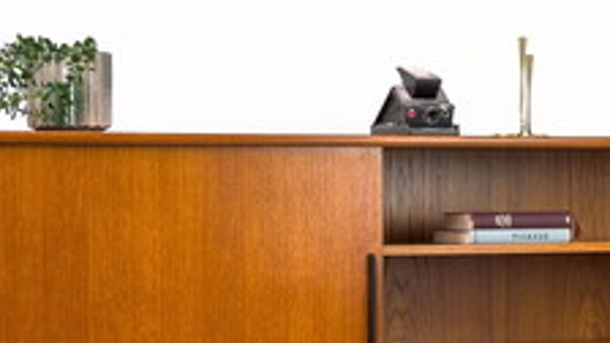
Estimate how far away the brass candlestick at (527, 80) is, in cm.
430.5
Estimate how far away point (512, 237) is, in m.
4.195
